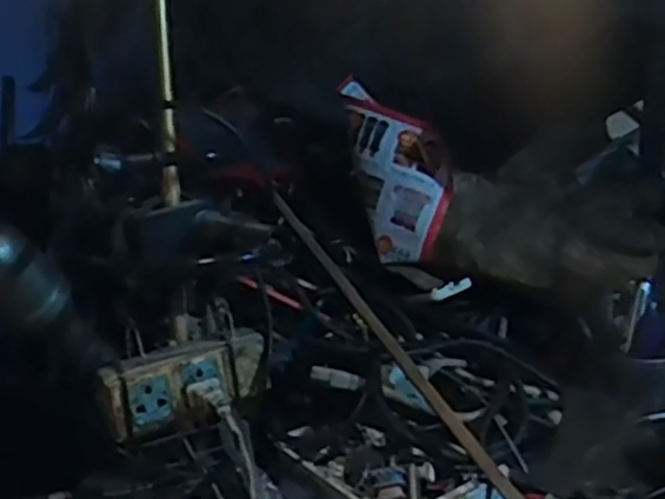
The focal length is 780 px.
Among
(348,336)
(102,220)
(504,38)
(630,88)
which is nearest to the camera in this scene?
(102,220)

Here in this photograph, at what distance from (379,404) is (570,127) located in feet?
1.139

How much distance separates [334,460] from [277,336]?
0.380 feet

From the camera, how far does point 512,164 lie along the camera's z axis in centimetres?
84.0

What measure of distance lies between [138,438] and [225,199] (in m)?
0.398

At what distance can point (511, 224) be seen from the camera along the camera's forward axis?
86.1 cm

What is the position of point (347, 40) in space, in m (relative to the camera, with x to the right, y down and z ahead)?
(0.024, -0.332, 1.245)

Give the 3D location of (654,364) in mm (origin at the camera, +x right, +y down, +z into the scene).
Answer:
(286, 102, 697)

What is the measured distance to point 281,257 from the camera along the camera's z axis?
548 mm

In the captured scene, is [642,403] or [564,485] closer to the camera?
[564,485]

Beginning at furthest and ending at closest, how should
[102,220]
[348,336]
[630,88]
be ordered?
1. [630,88]
2. [348,336]
3. [102,220]

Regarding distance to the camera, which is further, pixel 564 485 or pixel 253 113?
pixel 253 113

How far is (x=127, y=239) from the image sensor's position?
1.964 ft

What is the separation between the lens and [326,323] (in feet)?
2.332

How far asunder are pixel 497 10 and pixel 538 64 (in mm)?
220

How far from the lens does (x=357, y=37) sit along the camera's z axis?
1242 millimetres

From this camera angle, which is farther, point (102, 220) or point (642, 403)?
point (642, 403)

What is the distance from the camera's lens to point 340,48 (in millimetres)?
1243

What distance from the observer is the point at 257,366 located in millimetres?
623

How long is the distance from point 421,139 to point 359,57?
475 millimetres

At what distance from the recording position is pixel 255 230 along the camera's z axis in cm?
56.4

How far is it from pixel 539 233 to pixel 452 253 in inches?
3.42

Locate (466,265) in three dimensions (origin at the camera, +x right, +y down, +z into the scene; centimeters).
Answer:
(13.3, 1.6, 77.9)
